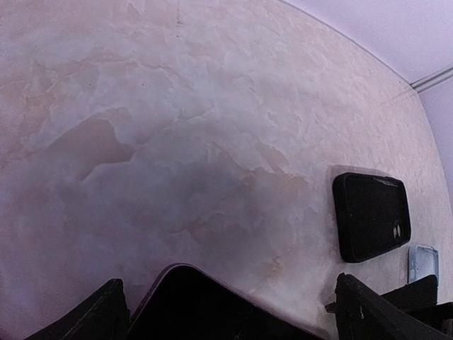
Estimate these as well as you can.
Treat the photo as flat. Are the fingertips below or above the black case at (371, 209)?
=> The fingertips appear below the black case at (371, 209) in the photo.
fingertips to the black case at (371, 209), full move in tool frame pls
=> It's 14 centimeters to the right, 4 centimeters down and 11 centimeters forward.
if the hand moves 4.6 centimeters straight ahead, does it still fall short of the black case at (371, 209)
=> Yes
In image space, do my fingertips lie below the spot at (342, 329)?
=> No.
